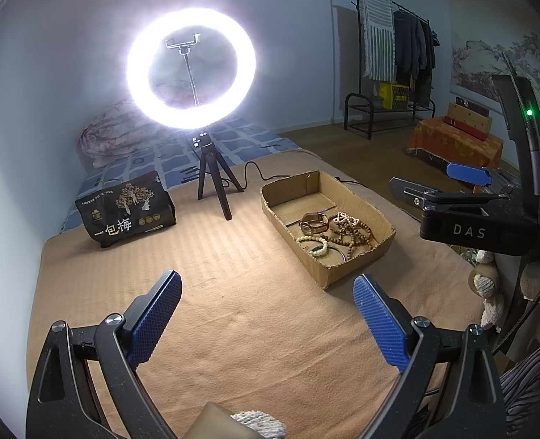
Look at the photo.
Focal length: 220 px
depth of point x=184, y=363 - 261 mm
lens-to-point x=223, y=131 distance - 1127 mm
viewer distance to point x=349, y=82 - 1957 mm
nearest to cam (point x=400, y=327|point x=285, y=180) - Point x=400, y=327
